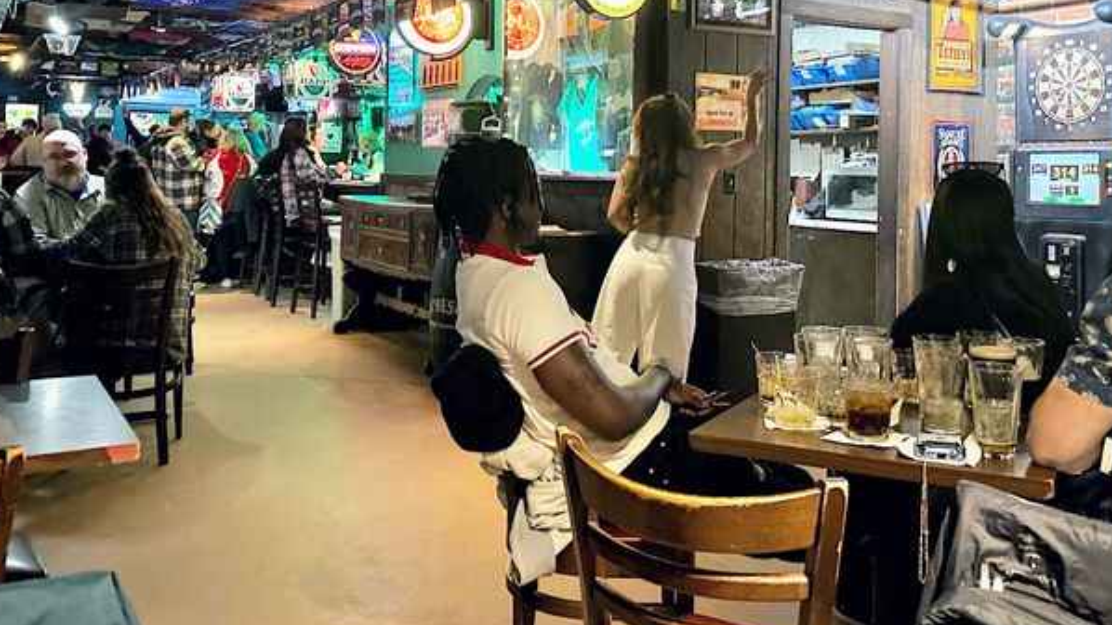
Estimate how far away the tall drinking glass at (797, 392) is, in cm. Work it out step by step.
Edges: (787, 353), (796, 430)
Real size: about 18.6 cm
Apparent size = sqrt((796 - 787)^2 + (430 - 353)^2) = 78 px
Focal length: about 1010 px
Distance = focal length * real size / apparent size = 1010 * 18.6 / 78 = 240.8 cm
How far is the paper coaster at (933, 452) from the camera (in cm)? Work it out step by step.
Edges: (895, 448), (981, 452)
Real size: about 18.4 cm
Apparent size = sqrt((981 - 895)^2 + (452 - 448)^2) = 86 px
Distance = focal length * real size / apparent size = 1010 * 18.4 / 86 = 216.1 cm
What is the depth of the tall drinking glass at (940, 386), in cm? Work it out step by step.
Edges: (938, 335), (942, 437)
Real size: about 22.4 cm
Apparent size = sqrt((942 - 938)^2 + (437 - 335)^2) = 102 px
Distance = focal length * real size / apparent size = 1010 * 22.4 / 102 = 221.8 cm
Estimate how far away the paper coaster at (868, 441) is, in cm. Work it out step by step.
Edges: (821, 436), (905, 438)
Real size: about 18.6 cm
Apparent size = sqrt((905 - 821)^2 + (438 - 436)^2) = 84 px
Distance = focal length * real size / apparent size = 1010 * 18.6 / 84 = 223.6 cm
